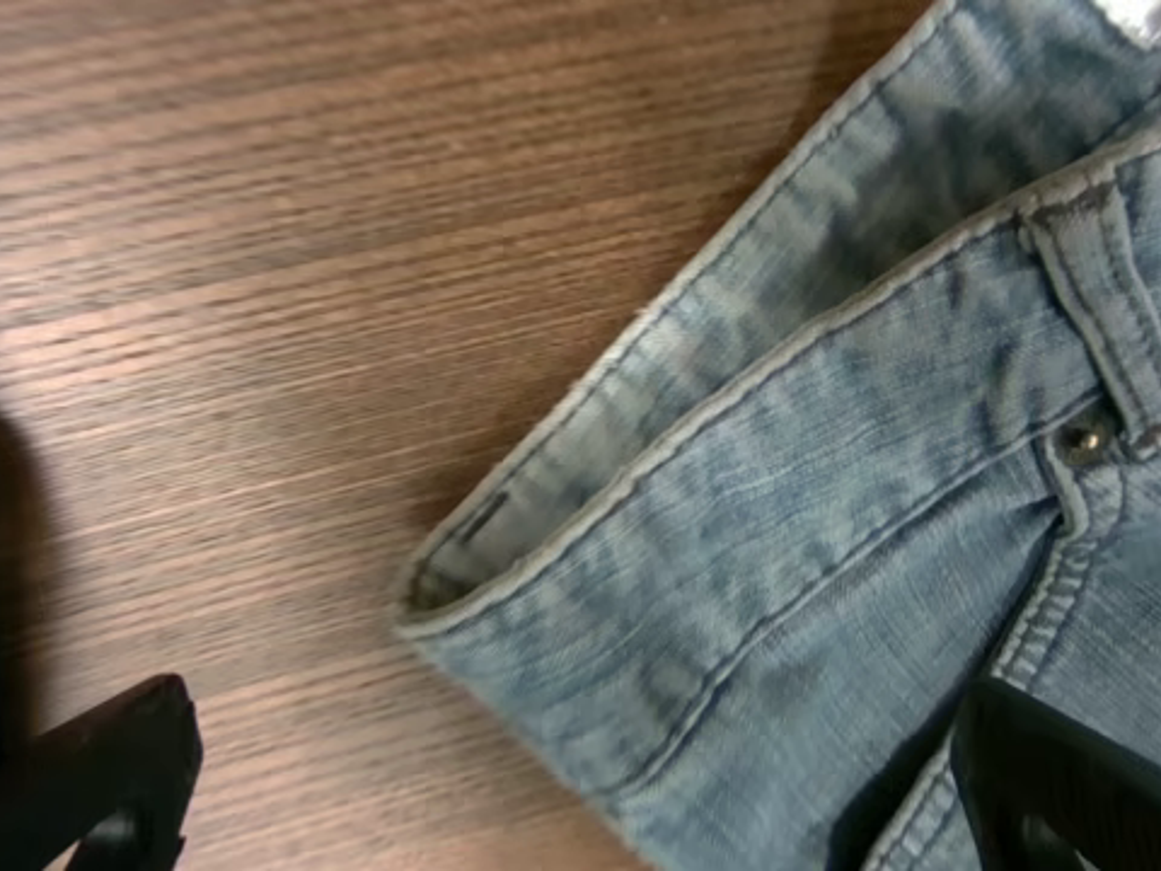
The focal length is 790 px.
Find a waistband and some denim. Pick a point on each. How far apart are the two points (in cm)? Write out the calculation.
Waistband: at (792, 397), depth ≈ 13.3 cm
Denim: at (949, 451), depth ≈ 14.4 cm
Difference across the image ≈ 3.3 cm
Depth difference = 14.4 - 13.3 = 1.1 cm
Total distance = sqrt(difference across the image^2 + depth difference^2) = sqrt(3.3^2 + 1.1^2) = 3.5 cm
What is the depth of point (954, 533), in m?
0.149
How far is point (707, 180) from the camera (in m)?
0.134
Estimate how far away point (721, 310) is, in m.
0.136
